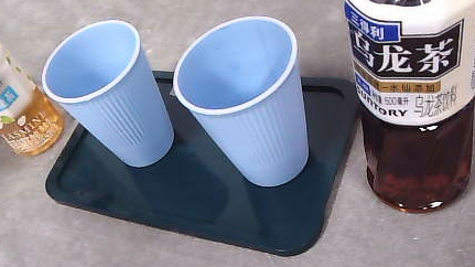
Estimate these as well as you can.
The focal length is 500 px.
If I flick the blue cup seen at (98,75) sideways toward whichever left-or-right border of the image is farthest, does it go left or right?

Right

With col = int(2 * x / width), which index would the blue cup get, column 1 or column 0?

Column 0

